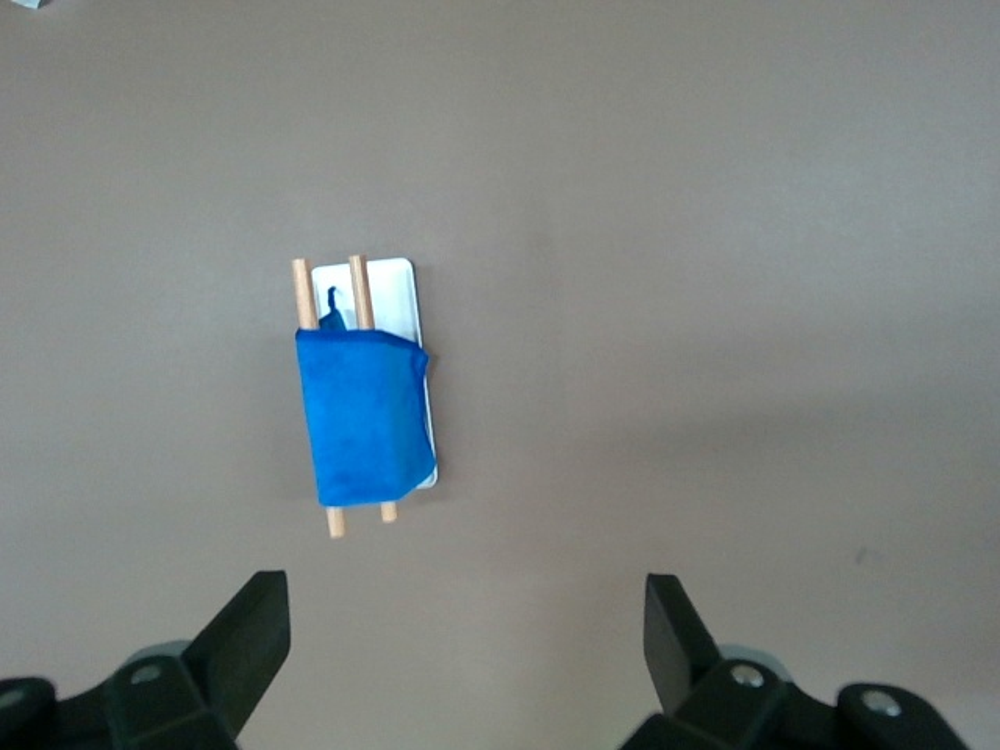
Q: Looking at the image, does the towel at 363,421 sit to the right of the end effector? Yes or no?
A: No
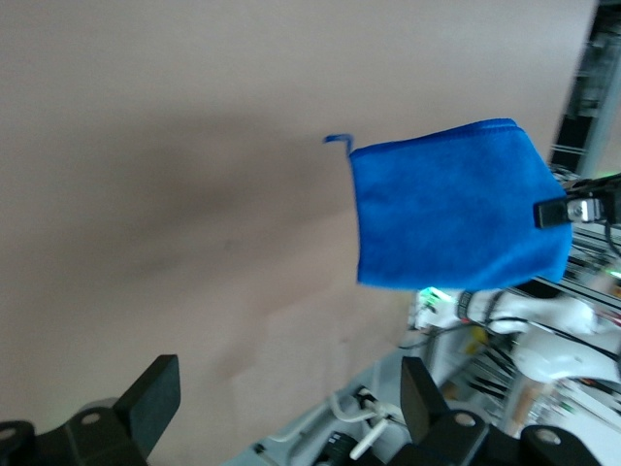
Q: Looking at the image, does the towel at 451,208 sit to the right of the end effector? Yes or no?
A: Yes
